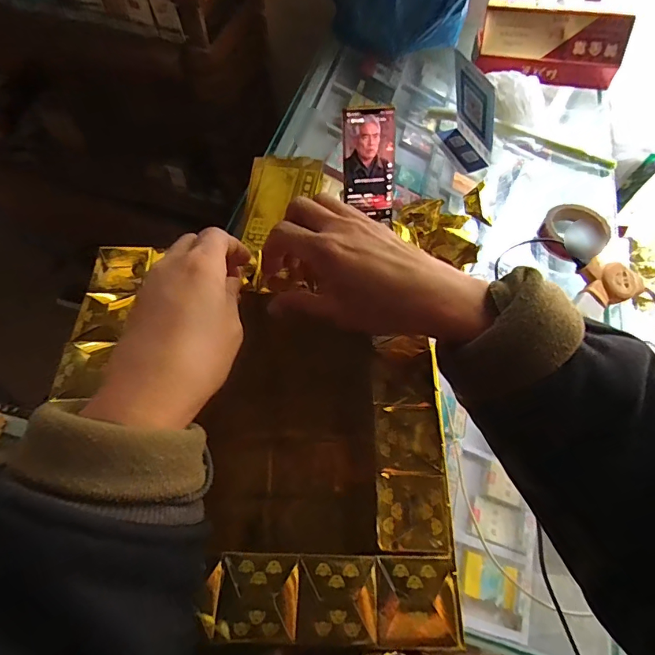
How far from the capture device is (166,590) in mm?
189

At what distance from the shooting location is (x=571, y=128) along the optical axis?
41.87 inches

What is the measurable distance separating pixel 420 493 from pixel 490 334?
0.104 meters

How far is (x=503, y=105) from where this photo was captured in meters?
0.804

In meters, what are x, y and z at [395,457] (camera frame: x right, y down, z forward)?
(0.042, 0.081, 0.273)

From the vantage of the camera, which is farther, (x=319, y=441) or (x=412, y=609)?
(x=319, y=441)

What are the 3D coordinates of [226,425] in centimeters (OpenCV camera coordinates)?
(-11.7, 11.4, 50.6)

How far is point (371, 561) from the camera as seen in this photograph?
0.245 m

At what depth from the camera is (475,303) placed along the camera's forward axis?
0.872 ft

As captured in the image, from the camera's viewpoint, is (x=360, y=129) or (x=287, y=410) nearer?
(x=287, y=410)

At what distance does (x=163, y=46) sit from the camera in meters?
0.948

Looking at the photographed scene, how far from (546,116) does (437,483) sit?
1.153m

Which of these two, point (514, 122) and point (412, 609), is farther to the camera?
point (514, 122)

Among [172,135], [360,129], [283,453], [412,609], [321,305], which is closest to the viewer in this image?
[412,609]

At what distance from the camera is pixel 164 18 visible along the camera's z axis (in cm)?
89.2

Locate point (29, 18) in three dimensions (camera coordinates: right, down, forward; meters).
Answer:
(-0.790, -0.821, 1.159)

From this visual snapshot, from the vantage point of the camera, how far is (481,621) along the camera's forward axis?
633 mm

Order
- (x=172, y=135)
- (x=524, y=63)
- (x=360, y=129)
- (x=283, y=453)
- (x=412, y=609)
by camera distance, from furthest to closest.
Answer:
(x=172, y=135) > (x=524, y=63) > (x=360, y=129) > (x=283, y=453) > (x=412, y=609)

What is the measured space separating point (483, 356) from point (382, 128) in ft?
1.476

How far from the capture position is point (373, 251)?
0.275 metres

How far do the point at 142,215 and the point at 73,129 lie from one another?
0.315 meters

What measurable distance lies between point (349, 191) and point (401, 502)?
0.490 meters

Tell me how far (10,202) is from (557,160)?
1.638 metres
